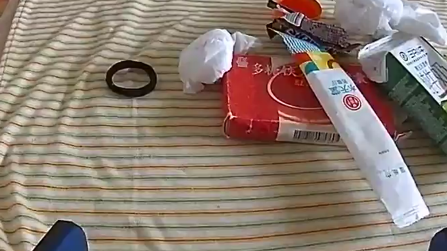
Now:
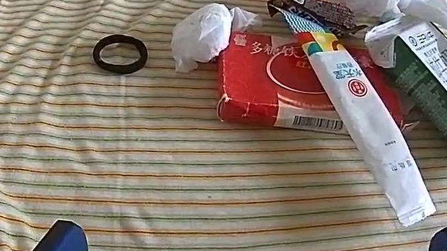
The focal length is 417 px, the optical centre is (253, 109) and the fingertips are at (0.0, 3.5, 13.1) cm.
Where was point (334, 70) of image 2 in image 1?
[330, 86]
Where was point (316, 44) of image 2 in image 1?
[312, 63]
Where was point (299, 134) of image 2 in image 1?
[299, 147]
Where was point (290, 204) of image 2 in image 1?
[293, 211]
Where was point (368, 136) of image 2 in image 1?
[363, 146]
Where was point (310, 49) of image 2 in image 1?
[307, 68]
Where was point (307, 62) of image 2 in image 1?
[305, 81]
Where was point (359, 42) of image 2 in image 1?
[353, 59]
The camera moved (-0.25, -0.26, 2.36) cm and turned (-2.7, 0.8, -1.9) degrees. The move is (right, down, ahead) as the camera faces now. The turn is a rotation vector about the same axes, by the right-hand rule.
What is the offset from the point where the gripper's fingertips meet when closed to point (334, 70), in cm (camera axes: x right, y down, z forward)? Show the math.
In image 1: (330, 86)
Lens distortion: small
Without the rotation = (330, 86) rotated by (2.7, -0.8, 1.9) degrees = (325, 69)
Disparity in x = 325 − 334 = -9 px, too small to triangulate
Depth by eye ≈ 28.5 cm
Right of the camera = (x − centre x) × depth / focal length = (334 − 253) × 28.5 / 417 = 5.5 cm
Down from the camera = (y − centre y) × depth / focal length = (70 − 109) × 28.5 / 417 = -2.7 cm
From the fingertips = (right, down, depth) − fingertips = (5.5, -2.7, 28.5) − (0.0, 3.5, 13.1) = (5.5, -6.2, 15.4) cm
Between the fingers? no
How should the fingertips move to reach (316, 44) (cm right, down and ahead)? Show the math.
In image 1: (312, 63)
Lens distortion: small
Without the rotation = (312, 63) rotated by (2.7, -0.8, 1.9) degrees = (308, 45)
Disparity in x = 308 − 316 = -8 px, too small to triangulate
Depth by eye ≈ 29.8 cm
Right of the camera = (x − centre x) × depth / focal length = (316 − 253) × 29.8 / 417 = 4.5 cm
Down from the camera = (y − centre y) × depth / focal length = (44 − 109) × 29.8 / 417 = -4.6 cm
From the fingertips = (right, down, depth) − fingertips = (4.5, -4.6, 29.8) − (0.0, 3.5, 13.1) = (4.5, -8.1, 16.7) cm
Between the fingers? no
